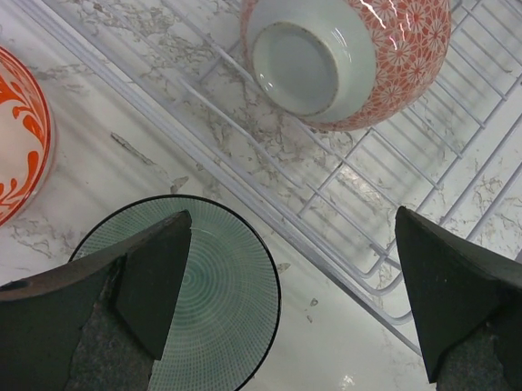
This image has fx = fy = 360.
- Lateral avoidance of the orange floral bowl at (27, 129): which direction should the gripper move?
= right
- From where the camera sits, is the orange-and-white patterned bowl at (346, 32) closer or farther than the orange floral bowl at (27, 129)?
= closer
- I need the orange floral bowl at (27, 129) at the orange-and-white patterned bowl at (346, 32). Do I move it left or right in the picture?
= right
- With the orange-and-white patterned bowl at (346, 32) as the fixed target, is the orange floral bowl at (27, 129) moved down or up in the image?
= up
